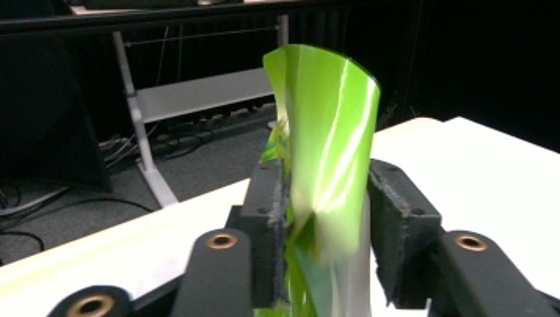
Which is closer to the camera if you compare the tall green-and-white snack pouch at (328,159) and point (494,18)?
tall green-and-white snack pouch at (328,159)
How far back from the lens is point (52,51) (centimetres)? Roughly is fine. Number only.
104
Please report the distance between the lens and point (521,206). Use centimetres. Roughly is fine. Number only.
33
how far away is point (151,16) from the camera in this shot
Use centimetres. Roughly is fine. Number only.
87
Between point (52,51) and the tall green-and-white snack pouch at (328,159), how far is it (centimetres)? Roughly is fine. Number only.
122
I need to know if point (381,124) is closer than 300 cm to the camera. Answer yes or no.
yes
